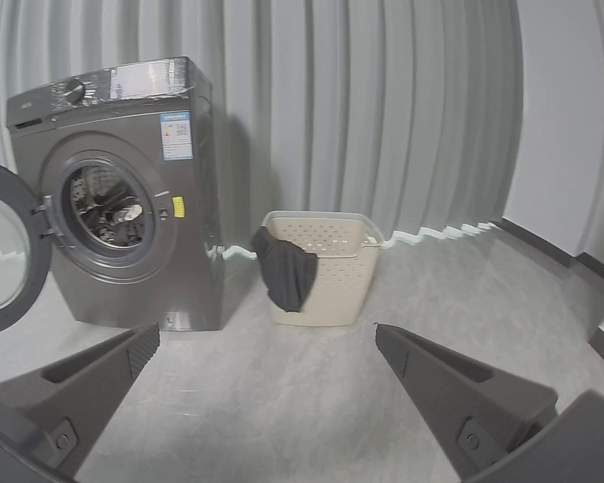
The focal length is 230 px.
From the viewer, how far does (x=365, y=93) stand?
1.003 meters

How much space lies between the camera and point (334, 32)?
821 millimetres

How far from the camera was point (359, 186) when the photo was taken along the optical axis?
1.231 meters

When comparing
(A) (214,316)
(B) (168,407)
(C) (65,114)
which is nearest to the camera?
(C) (65,114)

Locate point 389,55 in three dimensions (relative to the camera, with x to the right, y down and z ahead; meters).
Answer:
(0.482, -0.905, 0.937)

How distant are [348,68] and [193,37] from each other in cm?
73.2

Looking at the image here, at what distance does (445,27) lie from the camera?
89.5cm

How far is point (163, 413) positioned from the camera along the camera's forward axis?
1.604 ft

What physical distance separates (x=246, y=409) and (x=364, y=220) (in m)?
0.733

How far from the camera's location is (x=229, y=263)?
116.0 cm

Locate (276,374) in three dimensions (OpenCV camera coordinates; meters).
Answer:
(-0.066, 0.403, 0.665)

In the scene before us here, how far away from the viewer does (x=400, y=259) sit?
1.283 meters

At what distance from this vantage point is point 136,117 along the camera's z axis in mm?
395

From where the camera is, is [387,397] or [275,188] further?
[275,188]

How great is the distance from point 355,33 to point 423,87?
47.0cm

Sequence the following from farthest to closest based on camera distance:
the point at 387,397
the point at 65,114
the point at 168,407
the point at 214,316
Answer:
the point at 214,316
the point at 387,397
the point at 168,407
the point at 65,114

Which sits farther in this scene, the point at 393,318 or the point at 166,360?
the point at 393,318

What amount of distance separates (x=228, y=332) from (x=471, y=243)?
1.651m

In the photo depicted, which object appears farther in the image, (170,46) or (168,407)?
(170,46)

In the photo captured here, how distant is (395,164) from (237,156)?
84.7 centimetres

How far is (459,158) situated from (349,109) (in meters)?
0.824

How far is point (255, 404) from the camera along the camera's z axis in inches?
22.46

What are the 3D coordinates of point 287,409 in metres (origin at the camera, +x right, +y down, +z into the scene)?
(-0.023, 0.458, 0.571)
